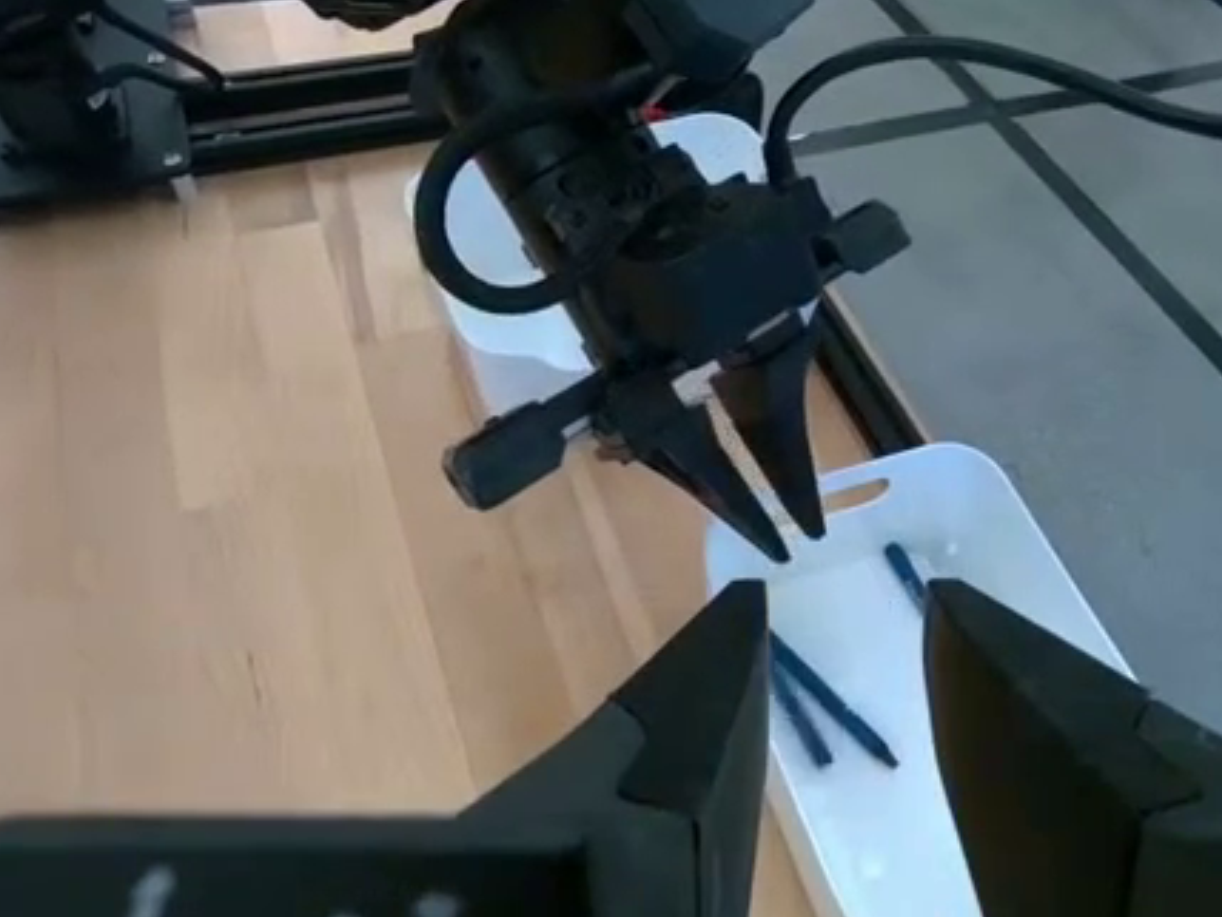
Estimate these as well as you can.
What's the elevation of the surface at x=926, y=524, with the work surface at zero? 0.028 m.
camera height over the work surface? 0.394 m.
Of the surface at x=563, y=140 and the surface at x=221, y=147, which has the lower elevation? The surface at x=221, y=147.
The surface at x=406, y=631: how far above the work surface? 0.000 m.
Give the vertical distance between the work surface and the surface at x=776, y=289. 0.201 m.
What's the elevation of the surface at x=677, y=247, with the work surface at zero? 0.213 m.
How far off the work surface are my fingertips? 0.297 m.
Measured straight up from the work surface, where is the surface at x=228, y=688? 0.000 m.
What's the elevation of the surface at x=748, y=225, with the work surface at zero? 0.220 m.
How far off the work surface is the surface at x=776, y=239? 0.215 m.
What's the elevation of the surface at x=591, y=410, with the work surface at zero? 0.158 m.
